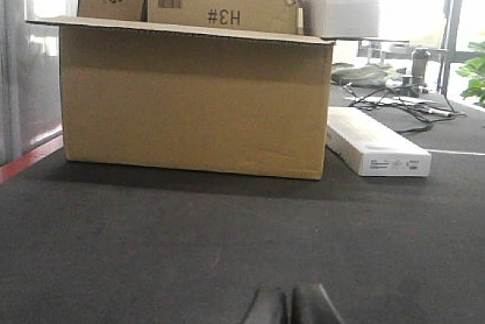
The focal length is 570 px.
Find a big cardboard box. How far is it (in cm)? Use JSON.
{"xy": [192, 96], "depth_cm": 95.7}
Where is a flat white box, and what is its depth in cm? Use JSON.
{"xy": [378, 145], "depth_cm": 111.8}
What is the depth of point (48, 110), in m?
1.20
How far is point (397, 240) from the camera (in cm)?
74.4
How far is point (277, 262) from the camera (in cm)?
64.8
